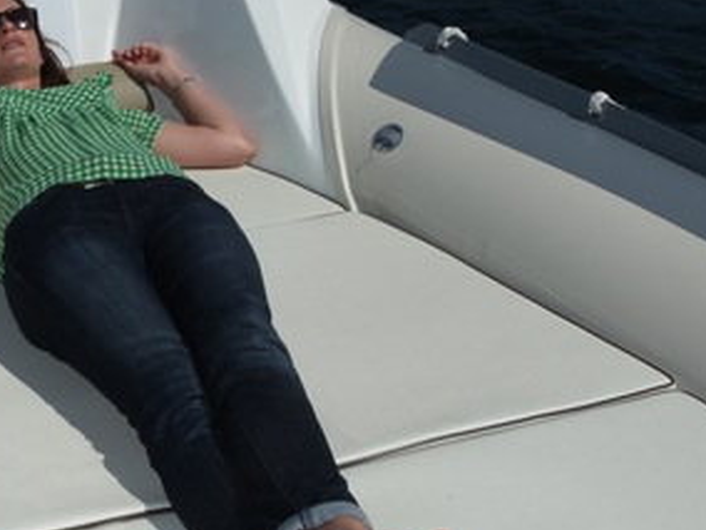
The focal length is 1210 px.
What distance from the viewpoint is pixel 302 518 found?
134 centimetres

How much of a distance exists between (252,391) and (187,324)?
0.75 feet

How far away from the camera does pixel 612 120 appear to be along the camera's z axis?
2247mm

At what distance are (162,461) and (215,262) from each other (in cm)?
36

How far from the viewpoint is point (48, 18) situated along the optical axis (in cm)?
275

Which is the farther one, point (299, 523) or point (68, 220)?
point (68, 220)

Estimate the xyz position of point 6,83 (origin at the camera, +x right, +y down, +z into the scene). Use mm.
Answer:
(-701, -368, 2384)

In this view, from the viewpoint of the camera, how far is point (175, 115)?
2.73m

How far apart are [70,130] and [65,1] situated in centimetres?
83

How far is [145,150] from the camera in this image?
81.0 inches

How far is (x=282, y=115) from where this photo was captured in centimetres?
257

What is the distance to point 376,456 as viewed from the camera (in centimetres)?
167

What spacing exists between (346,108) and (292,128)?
0.13 metres

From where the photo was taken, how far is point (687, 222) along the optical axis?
2.02 metres

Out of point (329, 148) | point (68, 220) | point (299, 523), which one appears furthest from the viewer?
point (329, 148)

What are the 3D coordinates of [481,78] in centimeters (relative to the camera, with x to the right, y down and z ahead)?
(24, -36, 242)

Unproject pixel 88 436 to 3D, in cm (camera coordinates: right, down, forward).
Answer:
(-38, 24, 168)

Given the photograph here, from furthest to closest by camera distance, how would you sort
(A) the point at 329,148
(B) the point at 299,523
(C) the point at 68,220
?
1. (A) the point at 329,148
2. (C) the point at 68,220
3. (B) the point at 299,523

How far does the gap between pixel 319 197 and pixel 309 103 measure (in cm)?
21

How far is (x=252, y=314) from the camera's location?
5.44ft

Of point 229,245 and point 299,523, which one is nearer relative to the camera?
point 299,523

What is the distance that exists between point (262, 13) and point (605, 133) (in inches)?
30.2
